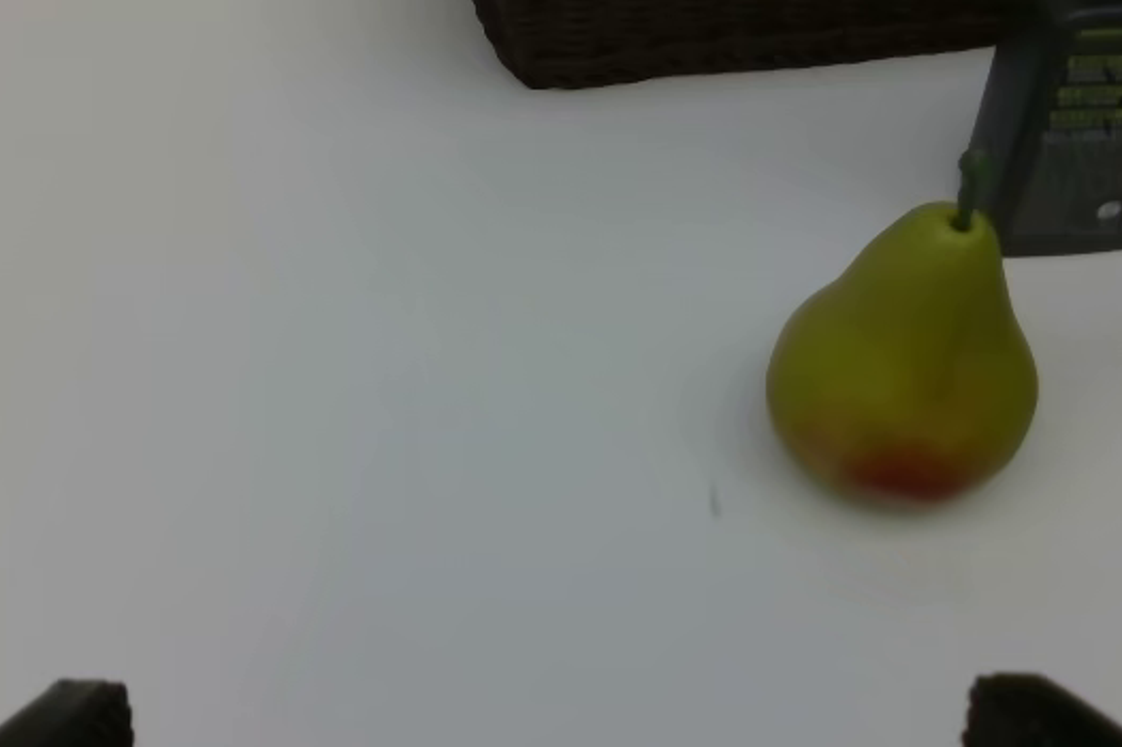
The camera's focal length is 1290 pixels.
Q: To centre the pear in the frame, would a right or left pan of the camera help?
A: Right.
Q: If something struck the pear on its left as seen in the photo, would the pear move toward the middle or the edge of the frame?
A: The edge.
